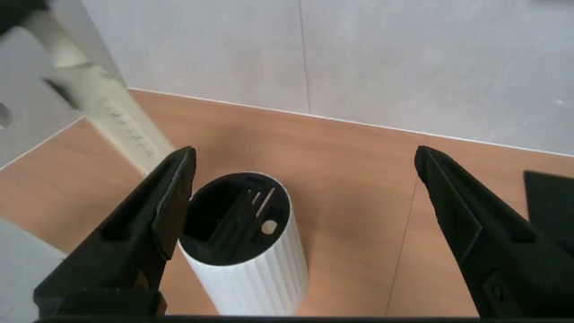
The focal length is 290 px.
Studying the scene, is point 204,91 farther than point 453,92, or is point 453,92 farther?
point 204,91

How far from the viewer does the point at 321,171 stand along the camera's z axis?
2.131 feet

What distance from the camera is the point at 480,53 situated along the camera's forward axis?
0.529 meters

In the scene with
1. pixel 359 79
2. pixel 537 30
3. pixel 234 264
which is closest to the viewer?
pixel 234 264

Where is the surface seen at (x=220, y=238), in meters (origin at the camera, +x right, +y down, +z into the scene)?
(-0.077, 0.090, 0.339)

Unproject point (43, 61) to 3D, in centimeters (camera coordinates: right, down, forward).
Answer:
(-72.1, -29.4, 86.1)

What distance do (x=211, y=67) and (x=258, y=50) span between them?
0.182m

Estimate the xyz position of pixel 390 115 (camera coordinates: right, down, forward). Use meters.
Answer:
(0.245, -0.107, 0.692)

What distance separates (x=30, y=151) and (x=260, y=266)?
37.10 inches

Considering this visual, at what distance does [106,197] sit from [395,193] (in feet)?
2.138

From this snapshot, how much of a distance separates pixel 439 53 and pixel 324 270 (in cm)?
45.6

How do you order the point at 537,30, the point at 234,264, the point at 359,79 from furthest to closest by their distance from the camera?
the point at 359,79 → the point at 537,30 → the point at 234,264

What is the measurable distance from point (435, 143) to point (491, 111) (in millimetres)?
126

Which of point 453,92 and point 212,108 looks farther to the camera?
point 212,108

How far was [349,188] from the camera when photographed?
1.971 feet

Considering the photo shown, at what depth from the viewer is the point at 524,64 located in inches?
20.18

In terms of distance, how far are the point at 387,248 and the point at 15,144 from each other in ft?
3.415

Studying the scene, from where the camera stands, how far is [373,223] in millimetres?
530

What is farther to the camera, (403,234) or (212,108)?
(212,108)

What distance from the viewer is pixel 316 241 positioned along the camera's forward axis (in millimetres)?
519

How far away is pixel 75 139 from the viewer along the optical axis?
925 millimetres

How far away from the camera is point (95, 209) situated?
665 mm

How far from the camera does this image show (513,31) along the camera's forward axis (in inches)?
19.24
